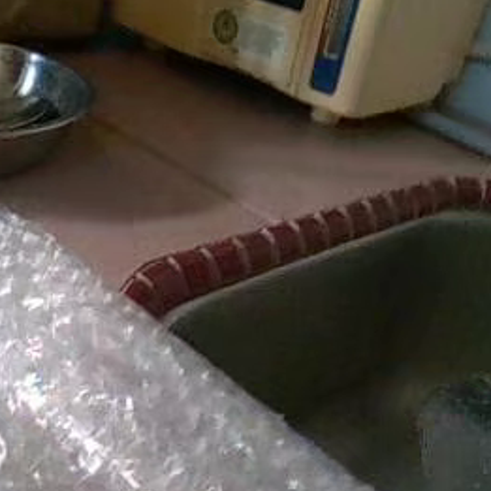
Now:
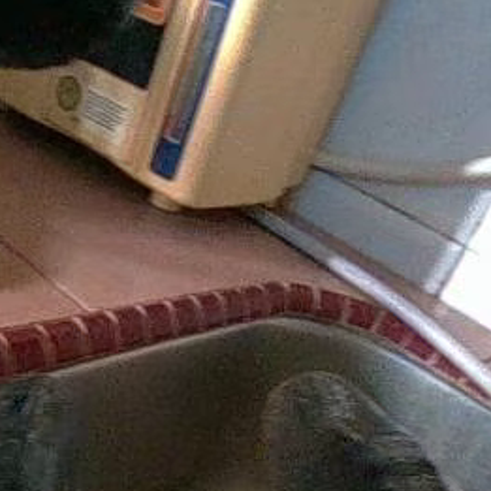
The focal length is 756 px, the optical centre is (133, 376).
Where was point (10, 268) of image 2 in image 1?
[199, 193]
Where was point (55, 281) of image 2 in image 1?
[239, 200]
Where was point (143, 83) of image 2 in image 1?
[298, 5]
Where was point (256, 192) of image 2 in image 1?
[415, 93]
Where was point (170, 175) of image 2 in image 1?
[330, 90]
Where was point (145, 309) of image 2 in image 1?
[323, 216]
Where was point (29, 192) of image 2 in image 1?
[200, 125]
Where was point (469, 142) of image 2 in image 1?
out of view
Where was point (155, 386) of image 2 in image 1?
[337, 285]
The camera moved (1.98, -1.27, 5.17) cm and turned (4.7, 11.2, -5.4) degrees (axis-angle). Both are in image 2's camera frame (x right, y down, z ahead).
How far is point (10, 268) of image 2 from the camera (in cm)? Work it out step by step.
Same point in image 1: (199, 193)
Lens distortion: small
With the camera's turn undone = (199, 193) rotated by (-4.7, -11.2, 5.4) degrees = (65, 258)
Shift in x = 65 - 10 = 55 px
Pixels from centre = 65 - 133 = -68 px
Depth = (focal length * move right - pixels from centre * move ahead) / shift = (756 * 1.98 - (-68) * 5.17) / 55 = (1496.88 - (-351.56)) / 55 = 1848.44 / 55 = 33.6 cm
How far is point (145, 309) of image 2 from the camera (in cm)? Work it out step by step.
Same point in image 1: (323, 216)
Lens distortion: small
With the camera's turn undone = (323, 216) rotated by (-4.7, -11.2, 5.4) degrees = (181, 295)
Shift in x = 181 - 145 = 36 px
Pixels from centre = 181 - 133 = 48 px
Depth = (focal length * move right - pixels from centre * move ahead) / shift = (756 * 1.98 - 48 * 5.17) / 36 = (1496.88 - 248.16) / 36 = 1248.72 / 36 = 34.7 cm
